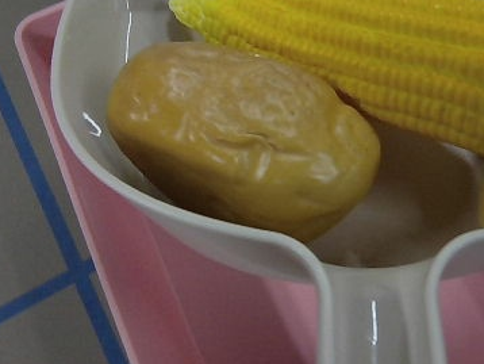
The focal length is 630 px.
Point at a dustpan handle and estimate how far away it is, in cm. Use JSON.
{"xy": [381, 355], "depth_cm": 13.4}
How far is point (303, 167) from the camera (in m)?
0.173
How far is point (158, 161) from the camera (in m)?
0.181
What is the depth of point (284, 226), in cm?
17.7
